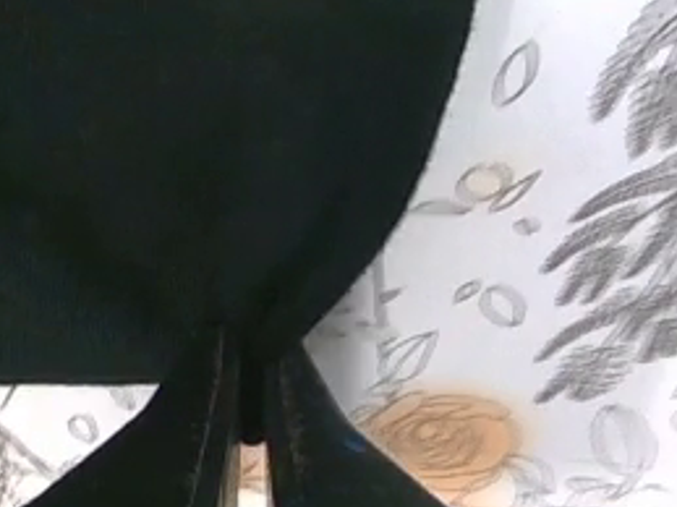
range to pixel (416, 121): 12.1 cm.
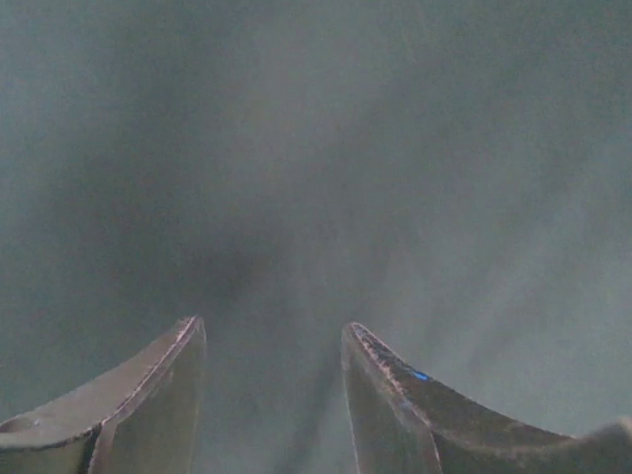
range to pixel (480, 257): 20.8 cm.
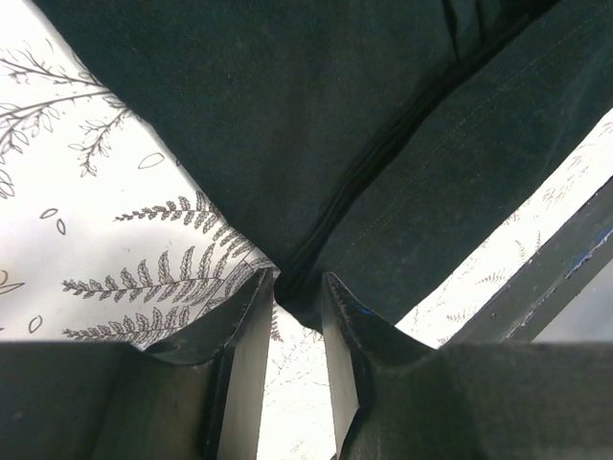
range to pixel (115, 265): 13.0 cm.
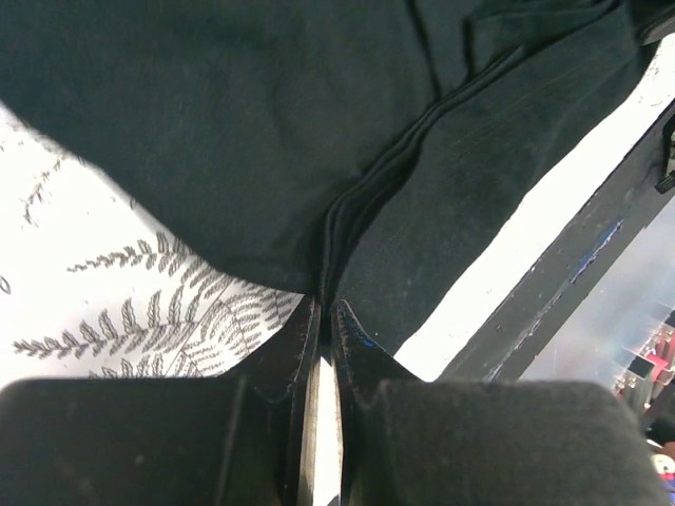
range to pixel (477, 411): 3.2 cm.
